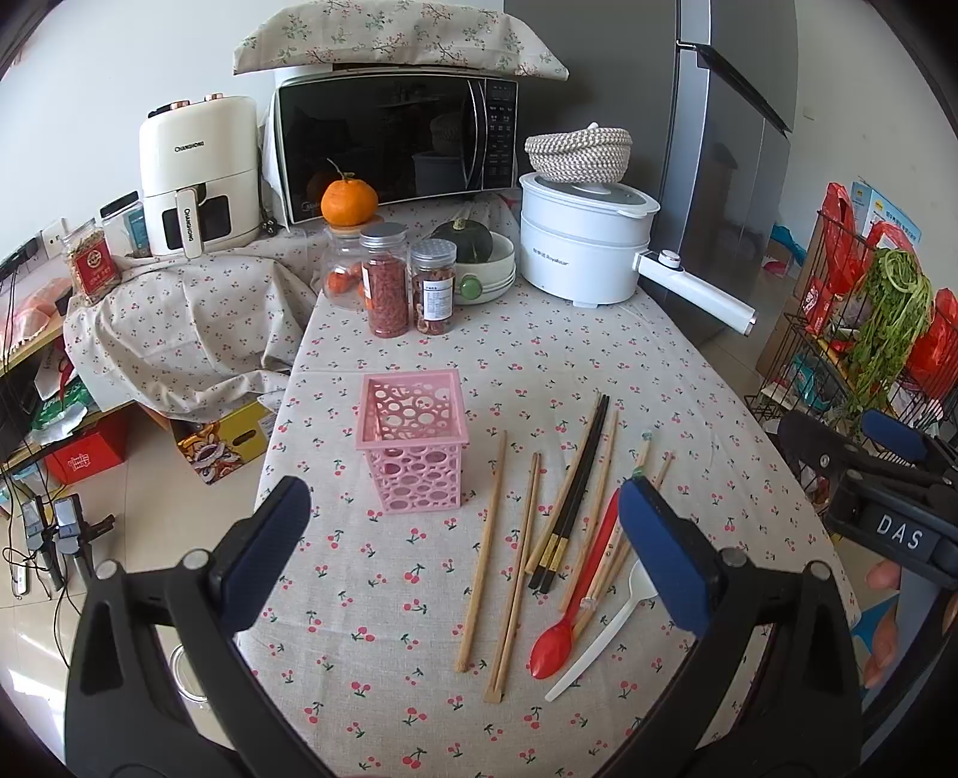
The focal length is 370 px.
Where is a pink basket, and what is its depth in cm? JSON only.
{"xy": [411, 463], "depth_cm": 25.7}
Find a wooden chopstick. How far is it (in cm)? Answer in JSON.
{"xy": [500, 458], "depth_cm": 34.9}
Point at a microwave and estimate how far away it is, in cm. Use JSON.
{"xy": [417, 133], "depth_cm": 53.9}
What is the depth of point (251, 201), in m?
0.53
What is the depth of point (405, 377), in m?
0.29
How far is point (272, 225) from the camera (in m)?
0.58
